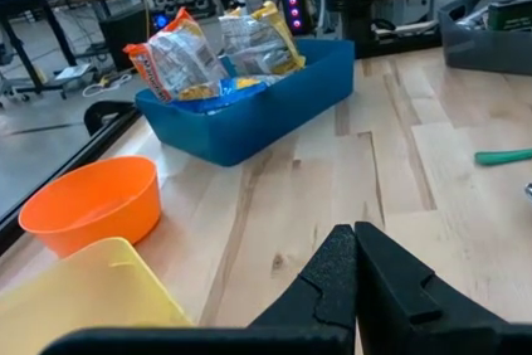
- What's the spacing between the jaw tips and the yellow container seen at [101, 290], in millimetres? Roughly is fine. Reply in plain English.
- The gap between the jaw tips and the yellow container is about 219mm.
